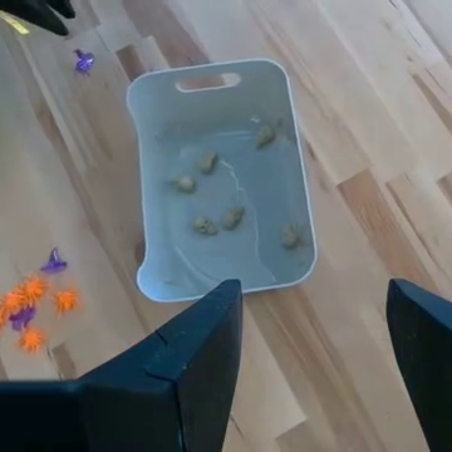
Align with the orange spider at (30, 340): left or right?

left

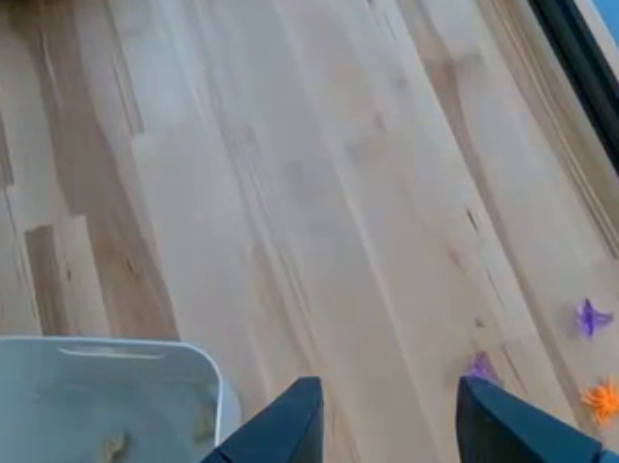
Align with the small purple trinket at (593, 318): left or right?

right

